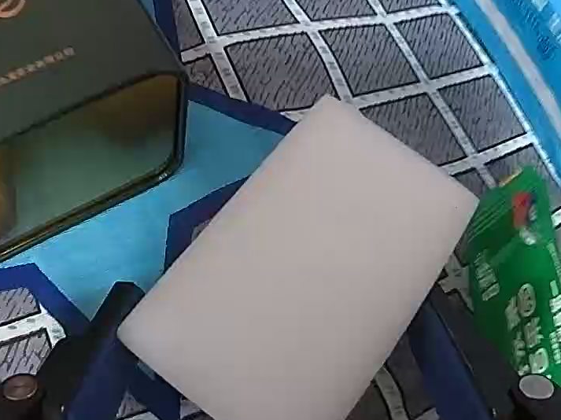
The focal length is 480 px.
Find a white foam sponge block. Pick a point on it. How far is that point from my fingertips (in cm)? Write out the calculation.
Where the fingertips would meet: pixel (275, 293), depth ≈ 13.1 cm
White foam sponge block: pixel (274, 322), depth ≈ 9.9 cm
Ahead = object depth - fingertip depth = 9.9 - 13.1 = -3.2 cm
Right of the fingertips ≈ 0.0 cm
Down from the fingertips ≈ -0.2 cm
Total distance = √(ahead² + right² + down²) = √((-3.2)² + 0.0² + (-0.2)²) = 3.2 cm
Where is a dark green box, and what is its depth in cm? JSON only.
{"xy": [29, 91], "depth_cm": 9.6}
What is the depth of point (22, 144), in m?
0.096
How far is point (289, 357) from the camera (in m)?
0.096
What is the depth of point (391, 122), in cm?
19.0
